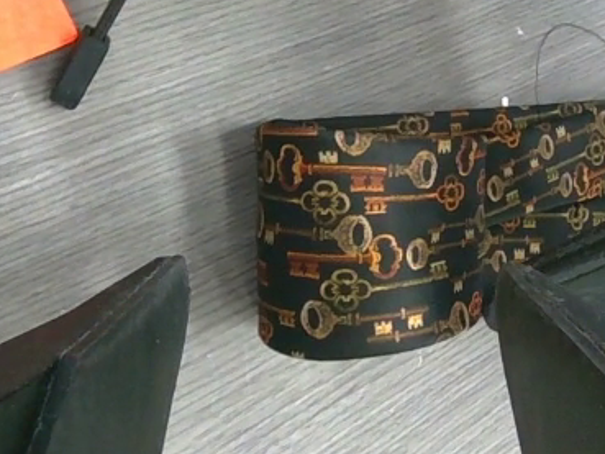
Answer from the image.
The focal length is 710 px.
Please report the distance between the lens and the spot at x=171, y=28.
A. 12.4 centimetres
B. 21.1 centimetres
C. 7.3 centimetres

B

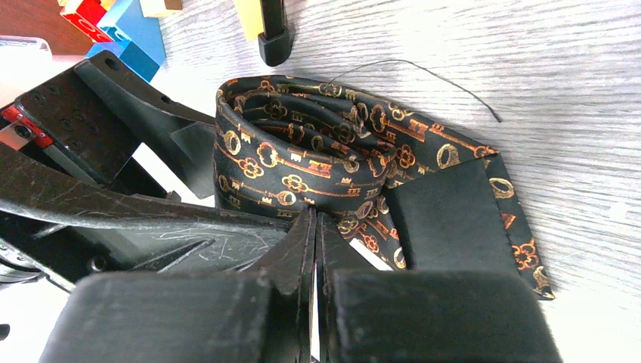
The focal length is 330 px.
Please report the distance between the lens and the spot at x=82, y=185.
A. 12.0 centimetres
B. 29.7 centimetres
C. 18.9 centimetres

A

